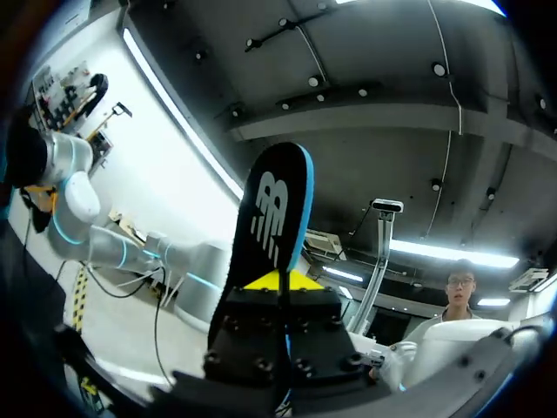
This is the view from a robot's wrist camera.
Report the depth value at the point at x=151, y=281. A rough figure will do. 2.5 m.
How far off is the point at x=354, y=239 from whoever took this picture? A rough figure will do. 3.9 m.
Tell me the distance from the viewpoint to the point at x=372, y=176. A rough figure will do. 2.4 m.
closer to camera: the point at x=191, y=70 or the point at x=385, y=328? The point at x=191, y=70.
